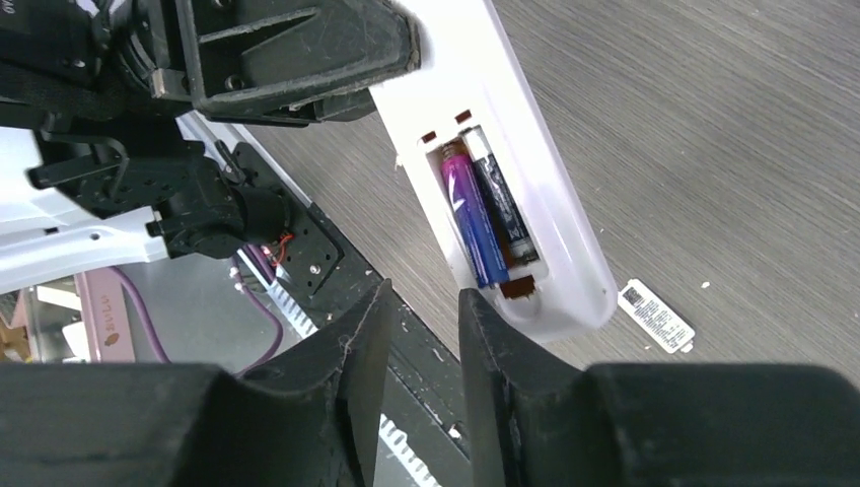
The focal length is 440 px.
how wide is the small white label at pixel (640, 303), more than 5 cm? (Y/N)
N

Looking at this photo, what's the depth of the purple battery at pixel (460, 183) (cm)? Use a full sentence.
The purple battery at pixel (460, 183) lies at roughly 14.0 cm from the camera.

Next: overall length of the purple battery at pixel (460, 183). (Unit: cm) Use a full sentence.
Measured end to end, the purple battery at pixel (460, 183) is approximately 4.3 cm.

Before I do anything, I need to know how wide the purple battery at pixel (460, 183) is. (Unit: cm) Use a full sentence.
A grasp on the purple battery at pixel (460, 183) requires a jaw opening of about 1.0 cm.

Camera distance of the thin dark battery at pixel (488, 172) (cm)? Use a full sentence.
Seen from the camera, the thin dark battery at pixel (488, 172) lies at a depth of 13.8 cm.

